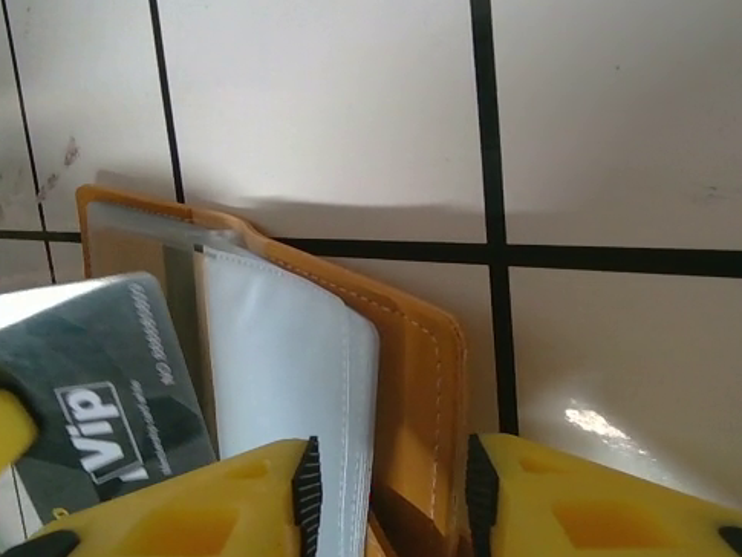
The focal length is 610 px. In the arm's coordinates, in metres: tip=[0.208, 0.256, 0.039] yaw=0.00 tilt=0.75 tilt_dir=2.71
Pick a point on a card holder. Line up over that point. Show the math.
Card holder: at (419, 377)
Where the gripper would land: (493, 403)
Error right in the image ≈ -0.012 m
Error up in the image ≈ 0.004 m
Image right, in the arm's axes = (cos(yaw), sin(yaw)) = (cos(0.00), sin(0.00)) = (1.000, 0.000)
Image up, in the arm's axes = (-sin(yaw), cos(yaw)) = (0.000, 1.000)
Move = error right · image right + error up · image up = -0.012 · (1.000, 0.000) + 0.004 · (0.000, 1.000) = (-0.012, 0.004) m
New position = tip + move = (0.208, 0.256) + (-0.012, 0.004) = (0.196, 0.260) m
Length of the move = √((-0.012)² + 0.004²) = 0.013 m
Already lined up (within 0.02 m)? 0.013 < 0.02, so yes
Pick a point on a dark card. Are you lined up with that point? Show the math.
Dark card: at (91, 392)
Where the gripper would land: (493, 403)
Error right in the image ≈ -0.088 m
Error up in the image ≈ -0.008 m
Image right, in the arm's axes = (cos(yaw), sin(yaw)) = (cos(0.00), sin(0.00)) = (1.000, 0.000)
Image up, in the arm's axes = (-sin(yaw), cos(yaw)) = (0.000, 1.000)
Move = error right · image right + error up · image up = -0.088 · (1.000, 0.000) + (-0.008) · (0.000, 1.000) = (-0.088, -0.008) m
New position = tip + move = (0.208, 0.256) + (-0.088, -0.008) = (0.120, 0.248) m
Length of the move = √((-0.088)² + (-0.008)²) = 0.088 m
Lined up (within 0.02 m)? 0.088 ≥ 0.02, so no
